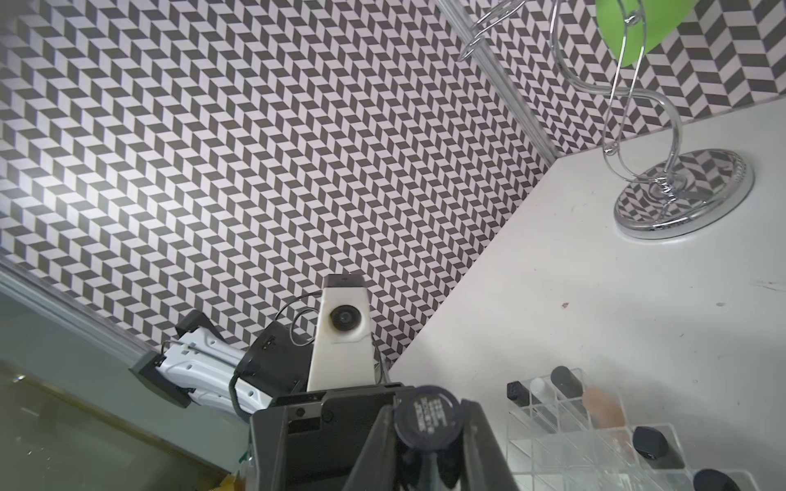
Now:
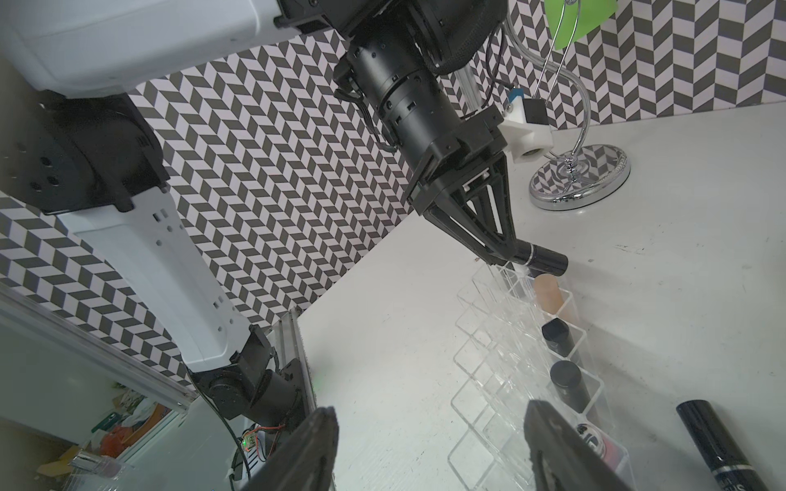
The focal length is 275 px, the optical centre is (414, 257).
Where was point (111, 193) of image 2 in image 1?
moved
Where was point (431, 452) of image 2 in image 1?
out of view
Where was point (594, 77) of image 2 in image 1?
[676, 73]
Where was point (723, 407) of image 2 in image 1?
out of view
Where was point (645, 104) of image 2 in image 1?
[758, 86]
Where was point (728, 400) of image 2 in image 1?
out of view
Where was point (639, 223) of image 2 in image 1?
[785, 249]
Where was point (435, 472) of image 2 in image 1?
out of view
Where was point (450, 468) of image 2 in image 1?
out of view
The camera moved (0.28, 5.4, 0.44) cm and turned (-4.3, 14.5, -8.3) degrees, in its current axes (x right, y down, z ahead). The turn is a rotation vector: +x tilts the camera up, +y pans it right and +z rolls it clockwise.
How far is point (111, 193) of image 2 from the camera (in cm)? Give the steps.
Same point in image 1: it moved, so can't triangulate
Estimated depth: about 24.0 cm
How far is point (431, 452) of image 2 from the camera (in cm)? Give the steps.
Same point in image 1: out of view, so can't triangulate
Estimated depth: about 26.9 cm
